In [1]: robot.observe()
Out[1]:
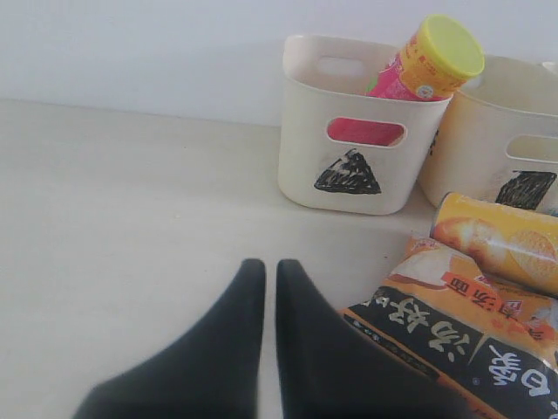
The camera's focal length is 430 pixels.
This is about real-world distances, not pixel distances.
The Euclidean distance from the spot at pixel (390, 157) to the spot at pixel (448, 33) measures 12.5 centimeters.
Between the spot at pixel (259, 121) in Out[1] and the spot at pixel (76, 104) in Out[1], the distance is 28.1 centimeters.
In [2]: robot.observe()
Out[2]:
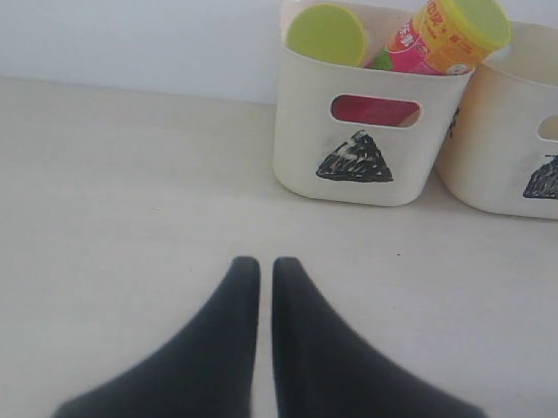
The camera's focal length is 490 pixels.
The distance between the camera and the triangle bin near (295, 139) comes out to 45.5 centimeters.
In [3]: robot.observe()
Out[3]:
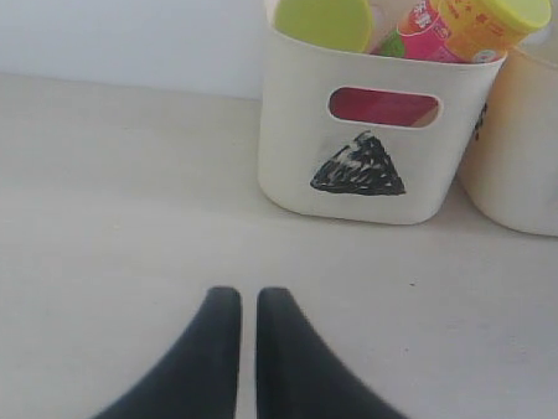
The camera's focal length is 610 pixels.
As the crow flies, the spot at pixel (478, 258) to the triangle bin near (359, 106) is 15.4 centimeters.
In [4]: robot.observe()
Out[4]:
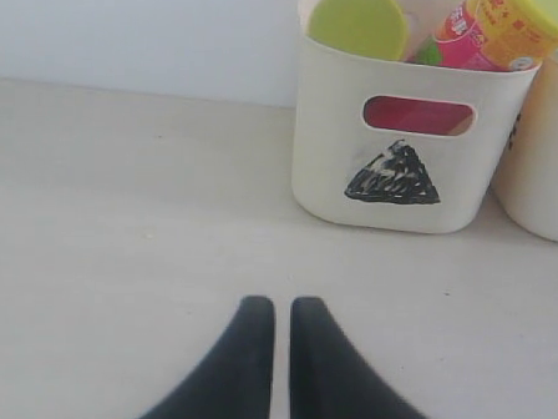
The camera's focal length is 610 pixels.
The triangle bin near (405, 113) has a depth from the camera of 42.4 centimeters.
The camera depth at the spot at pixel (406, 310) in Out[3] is 41.9 centimeters.
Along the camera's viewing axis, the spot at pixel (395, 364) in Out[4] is 37.4 centimeters out.
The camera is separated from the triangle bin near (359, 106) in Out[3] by 42.9 centimeters.
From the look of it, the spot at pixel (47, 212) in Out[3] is 45.6 centimeters from the camera.
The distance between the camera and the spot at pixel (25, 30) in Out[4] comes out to 63.6 centimeters.
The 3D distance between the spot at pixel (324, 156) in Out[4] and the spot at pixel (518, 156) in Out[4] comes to 16.6 centimeters.
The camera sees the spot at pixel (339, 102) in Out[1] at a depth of 40.6 centimeters.
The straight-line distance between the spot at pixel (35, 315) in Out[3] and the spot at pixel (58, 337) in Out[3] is 2.4 centimeters.
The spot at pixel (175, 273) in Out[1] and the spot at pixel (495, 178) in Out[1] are 34.4 centimeters apart.
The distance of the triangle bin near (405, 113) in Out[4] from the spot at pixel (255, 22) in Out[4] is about 26.2 centimeters.
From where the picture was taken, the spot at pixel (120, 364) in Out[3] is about 34.8 centimeters away.
